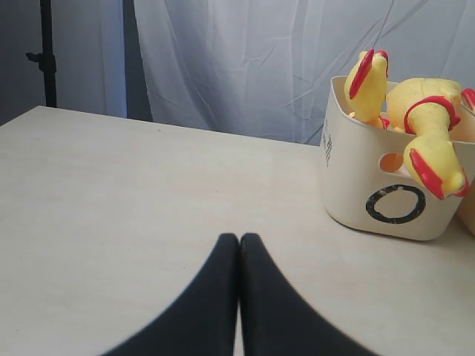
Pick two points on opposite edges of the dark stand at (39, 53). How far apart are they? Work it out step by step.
Physical size ≈ 5.6 cm
Opposite edges: (26, 55), (52, 53)
Size in the image = √((52 − 26)² + (55 − 53)²) = 26 px
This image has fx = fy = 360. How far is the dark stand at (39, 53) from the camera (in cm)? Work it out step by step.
Depth = focal length × physical size / size in the image = 360 × 5.6 / 26 = 77.5 cm
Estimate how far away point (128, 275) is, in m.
0.363
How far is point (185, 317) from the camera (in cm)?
7.1
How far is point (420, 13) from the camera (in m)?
0.694
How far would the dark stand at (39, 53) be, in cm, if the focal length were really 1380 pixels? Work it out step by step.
Depth = focal length × physical size / size in the image = 1380 × 5.6 / 26 = 297.2 cm
